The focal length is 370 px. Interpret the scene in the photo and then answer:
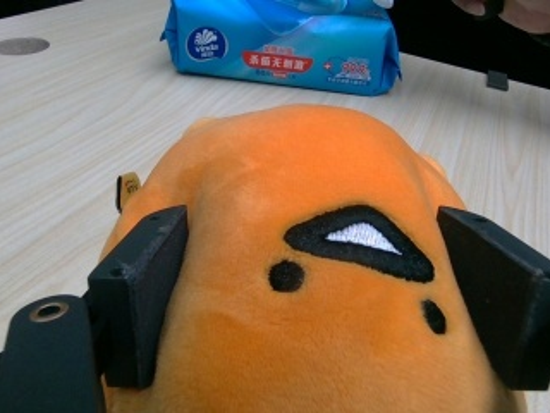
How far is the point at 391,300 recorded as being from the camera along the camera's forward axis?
0.068 m

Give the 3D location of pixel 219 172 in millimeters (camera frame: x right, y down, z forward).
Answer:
(-13, -8, 90)

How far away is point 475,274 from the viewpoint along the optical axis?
8.1cm

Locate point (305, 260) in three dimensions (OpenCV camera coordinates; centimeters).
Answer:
(0.6, 1.0, 7.2)

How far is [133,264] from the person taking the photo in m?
0.068

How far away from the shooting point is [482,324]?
3.07 inches

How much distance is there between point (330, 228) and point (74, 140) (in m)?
0.236

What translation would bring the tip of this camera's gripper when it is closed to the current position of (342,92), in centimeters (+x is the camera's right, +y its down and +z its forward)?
(5.0, -11.0, 22.4)

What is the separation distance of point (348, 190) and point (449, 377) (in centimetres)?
4.0

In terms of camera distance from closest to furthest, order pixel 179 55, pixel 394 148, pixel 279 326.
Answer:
pixel 279 326 < pixel 394 148 < pixel 179 55

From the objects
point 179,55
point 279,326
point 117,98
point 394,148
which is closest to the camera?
point 279,326

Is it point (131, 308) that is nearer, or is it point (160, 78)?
point (131, 308)

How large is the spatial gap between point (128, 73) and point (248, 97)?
0.376 feet

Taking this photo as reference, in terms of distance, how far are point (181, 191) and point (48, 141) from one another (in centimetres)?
19.9

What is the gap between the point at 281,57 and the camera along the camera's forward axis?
31.9 cm

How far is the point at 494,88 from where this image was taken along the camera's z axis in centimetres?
38.3

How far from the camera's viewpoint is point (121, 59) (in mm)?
358

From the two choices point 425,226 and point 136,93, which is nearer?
point 425,226

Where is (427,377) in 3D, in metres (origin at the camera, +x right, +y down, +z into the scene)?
(0.025, 0.028, 0.061)

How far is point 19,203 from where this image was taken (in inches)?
8.02

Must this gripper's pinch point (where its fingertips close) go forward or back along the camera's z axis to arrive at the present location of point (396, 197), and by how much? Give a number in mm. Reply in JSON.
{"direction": "back", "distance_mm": 30}

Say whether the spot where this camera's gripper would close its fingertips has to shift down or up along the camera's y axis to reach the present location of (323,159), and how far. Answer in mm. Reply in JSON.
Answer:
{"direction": "up", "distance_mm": 17}

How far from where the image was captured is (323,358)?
2.41 inches

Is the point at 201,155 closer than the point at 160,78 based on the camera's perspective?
Yes

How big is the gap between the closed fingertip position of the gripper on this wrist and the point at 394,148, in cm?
3.4

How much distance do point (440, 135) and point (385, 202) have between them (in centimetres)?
25.3
